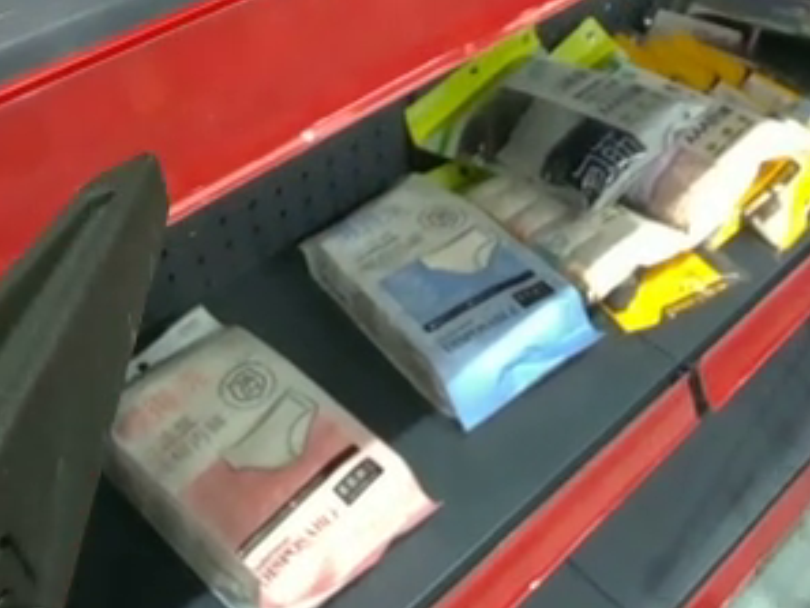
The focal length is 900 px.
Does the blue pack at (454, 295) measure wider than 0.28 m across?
no

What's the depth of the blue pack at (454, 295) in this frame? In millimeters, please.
618

